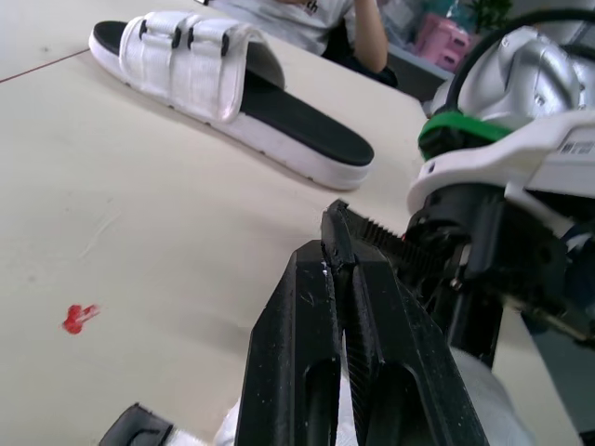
Let me know the depth of the point at x=506, y=287. Use mm. approx. 124 mm
Need depth of the point at x=118, y=105 from the camera. Use mm. approx. 269 mm
Guess how far the point at x=552, y=128 is from the lens. Use mm. approx. 112 mm
Given the point at x=490, y=96 and the point at x=23, y=426, return the one closer to the camera. the point at x=23, y=426
Let me know the depth of the point at x=482, y=44. Use mm. approx. 168 mm
Guess how far the point at x=312, y=28 is from the lens. Use mm. approx. 1028 mm
Q: distance between the point at x=482, y=44 and the point at x=552, y=128? Use mm. approx. 78 mm
